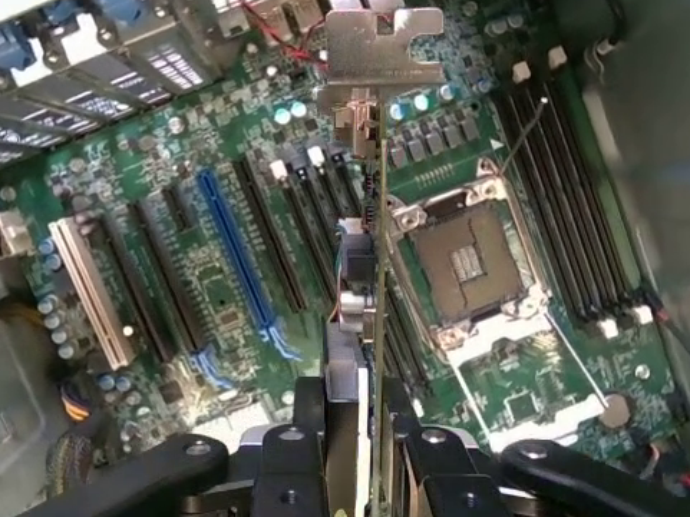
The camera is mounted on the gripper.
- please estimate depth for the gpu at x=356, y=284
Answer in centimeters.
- Estimated at 15.2 centimeters.
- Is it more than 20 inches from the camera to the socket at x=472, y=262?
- nope
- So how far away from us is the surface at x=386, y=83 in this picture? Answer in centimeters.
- Looks like 13.3 centimeters.
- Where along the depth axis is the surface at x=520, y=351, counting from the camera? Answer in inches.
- It's 13.0 inches away.
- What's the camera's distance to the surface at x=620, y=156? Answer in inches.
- 12.1 inches.
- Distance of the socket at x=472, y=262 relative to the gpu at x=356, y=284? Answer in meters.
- 0.180 meters or so.
